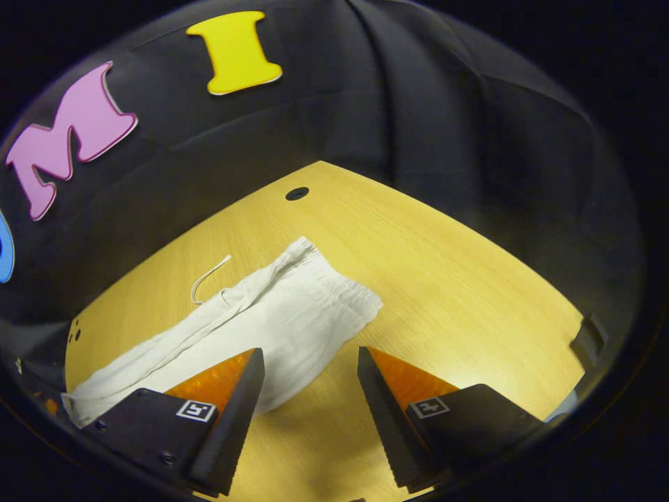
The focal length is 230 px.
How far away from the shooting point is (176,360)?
20.2 cm

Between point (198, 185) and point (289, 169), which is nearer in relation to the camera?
point (198, 185)

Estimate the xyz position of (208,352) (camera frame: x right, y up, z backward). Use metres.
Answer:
(-0.148, -0.140, -0.212)

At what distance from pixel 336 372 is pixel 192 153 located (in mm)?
533

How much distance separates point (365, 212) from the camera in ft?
1.119

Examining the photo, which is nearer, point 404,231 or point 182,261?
point 404,231

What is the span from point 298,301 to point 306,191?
287 millimetres

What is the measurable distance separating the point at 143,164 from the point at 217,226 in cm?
25.2

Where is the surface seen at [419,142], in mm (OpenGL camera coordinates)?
(231, 314, -487)

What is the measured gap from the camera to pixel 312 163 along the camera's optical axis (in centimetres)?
59.8

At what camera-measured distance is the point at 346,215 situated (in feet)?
1.134

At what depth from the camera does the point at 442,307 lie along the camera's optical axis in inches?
7.72

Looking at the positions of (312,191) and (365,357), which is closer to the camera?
(365,357)

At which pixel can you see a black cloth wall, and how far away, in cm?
(447, 125), 41.1 cm

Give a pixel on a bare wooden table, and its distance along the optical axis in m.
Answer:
(447,293), 0.206 m

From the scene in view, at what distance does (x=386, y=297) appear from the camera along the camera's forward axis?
22.3cm

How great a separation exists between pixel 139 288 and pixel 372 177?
721mm

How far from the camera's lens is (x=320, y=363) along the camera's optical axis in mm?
190

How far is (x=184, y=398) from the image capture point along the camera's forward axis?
6.3 cm
